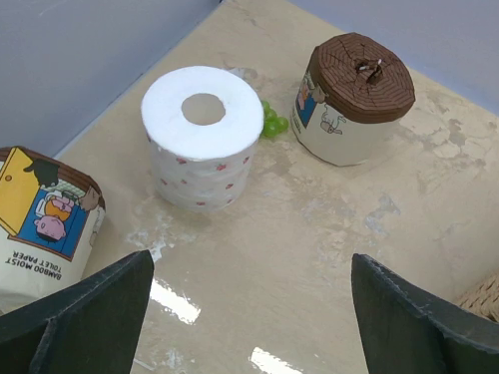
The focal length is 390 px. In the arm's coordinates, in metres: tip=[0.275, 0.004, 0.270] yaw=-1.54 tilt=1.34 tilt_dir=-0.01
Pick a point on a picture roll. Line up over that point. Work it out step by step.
Picture roll: at (21, 217)
Going straight down, the gripper lands at: (214, 350)
Gap right in the image ≈ -0.156 m
Gap up in the image ≈ 0.077 m
Image right, in the arm's axes = (cos(yaw), sin(yaw)) = (cos(-1.54), sin(-1.54)) = (0.031, -1.000)
Image up, in the arm's axes = (-sin(yaw), cos(yaw)) = (1.000, 0.031)
Move = gap right × image right + gap up × image up = -0.156 × (0.031, -1.000) + 0.077 × (1.000, 0.031) = (0.072, 0.158) m
New position = tip + move = (0.275, 0.004) + (0.072, 0.158) = (0.347, 0.162) m
Distance to move = √(0.072² + 0.158²) = 0.174 m
Lined up already (within 0.02 m)? 0.174 ≥ 0.02, so no
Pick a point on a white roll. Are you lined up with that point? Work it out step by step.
White roll: at (201, 133)
Going straight down, the gripper lands at: (214, 350)
Gap right in the image ≈ -0.029 m
Gap up in the image ≈ 0.165 m
Image right, in the arm's axes = (cos(yaw), sin(yaw)) = (cos(-1.54), sin(-1.54)) = (0.031, -1.000)
Image up, in the arm's axes = (-sin(yaw), cos(yaw)) = (1.000, 0.031)
Move = gap right × image right + gap up × image up = -0.029 × (0.031, -1.000) + 0.165 × (1.000, 0.031) = (0.164, 0.034) m
New position = tip + move = (0.275, 0.004) + (0.164, 0.034) = (0.439, 0.038) m
Distance to move = √(0.164² + 0.034²) = 0.167 m
Lined up (within 0.02 m)? 0.167 ≥ 0.02, so no
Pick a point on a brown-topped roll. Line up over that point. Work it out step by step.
Brown-topped roll: at (350, 98)
Going straight down, the gripper lands at: (214, 350)
Gap right in the image ≈ 0.116 m
Gap up in the image ≈ 0.231 m
Image right, in the arm's axes = (cos(yaw), sin(yaw)) = (cos(-1.54), sin(-1.54)) = (0.031, -1.000)
Image up, in the arm's axes = (-sin(yaw), cos(yaw)) = (1.000, 0.031)
Move = gap right × image right + gap up × image up = 0.116 × (0.031, -1.000) + 0.231 × (1.000, 0.031) = (0.235, -0.109) m
New position = tip + move = (0.275, 0.004) + (0.235, -0.109) = (0.510, -0.105) m
Distance to move = √(0.235² + (-0.109)²) = 0.259 m
Lined up already (within 0.02 m)? 0.259 ≥ 0.02, so no
